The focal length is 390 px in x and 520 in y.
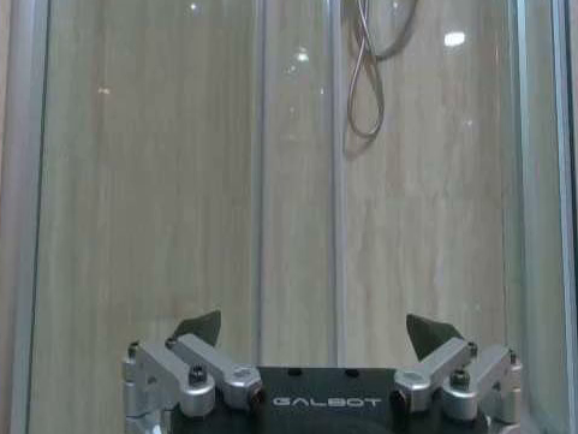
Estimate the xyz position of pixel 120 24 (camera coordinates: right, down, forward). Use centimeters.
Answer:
(-32.2, -27.6, 74.0)

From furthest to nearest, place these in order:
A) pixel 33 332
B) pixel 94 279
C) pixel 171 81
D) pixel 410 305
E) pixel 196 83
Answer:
pixel 410 305 → pixel 196 83 → pixel 171 81 → pixel 94 279 → pixel 33 332

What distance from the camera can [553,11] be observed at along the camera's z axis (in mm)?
723

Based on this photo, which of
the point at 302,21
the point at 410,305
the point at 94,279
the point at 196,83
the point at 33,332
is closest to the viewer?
the point at 33,332

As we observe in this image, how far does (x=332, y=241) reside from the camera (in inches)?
23.46

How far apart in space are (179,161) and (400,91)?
0.721 meters

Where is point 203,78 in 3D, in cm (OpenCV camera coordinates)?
(-23.2, -28.2, 105.7)

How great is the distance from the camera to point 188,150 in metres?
0.984

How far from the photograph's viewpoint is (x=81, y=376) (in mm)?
619

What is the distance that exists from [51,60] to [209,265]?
56.4cm

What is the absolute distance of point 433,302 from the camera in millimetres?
1185

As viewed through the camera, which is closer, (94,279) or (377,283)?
(94,279)

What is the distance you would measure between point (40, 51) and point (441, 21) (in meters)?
1.108

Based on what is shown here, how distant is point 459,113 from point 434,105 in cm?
7.8

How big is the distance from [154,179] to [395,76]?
0.807 meters

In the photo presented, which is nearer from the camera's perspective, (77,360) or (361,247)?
(77,360)

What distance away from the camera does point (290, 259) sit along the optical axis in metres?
1.323

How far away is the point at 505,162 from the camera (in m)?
1.135

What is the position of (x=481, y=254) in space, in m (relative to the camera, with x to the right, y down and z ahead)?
(0.570, 0.083, 1.152)

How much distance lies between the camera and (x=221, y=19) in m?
1.155

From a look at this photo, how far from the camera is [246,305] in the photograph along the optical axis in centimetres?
123.7

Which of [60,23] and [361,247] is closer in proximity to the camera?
[60,23]

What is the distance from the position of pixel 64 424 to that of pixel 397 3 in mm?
1227
